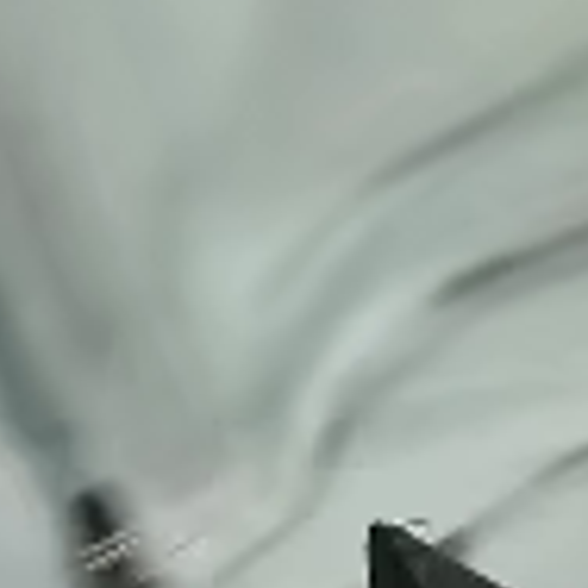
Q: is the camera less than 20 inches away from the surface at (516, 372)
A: Yes.
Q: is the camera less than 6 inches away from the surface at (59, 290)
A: No.
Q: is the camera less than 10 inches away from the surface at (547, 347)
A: Yes.
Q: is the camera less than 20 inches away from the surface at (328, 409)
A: Yes.
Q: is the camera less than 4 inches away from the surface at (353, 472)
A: No.
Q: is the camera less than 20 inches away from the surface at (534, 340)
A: Yes.
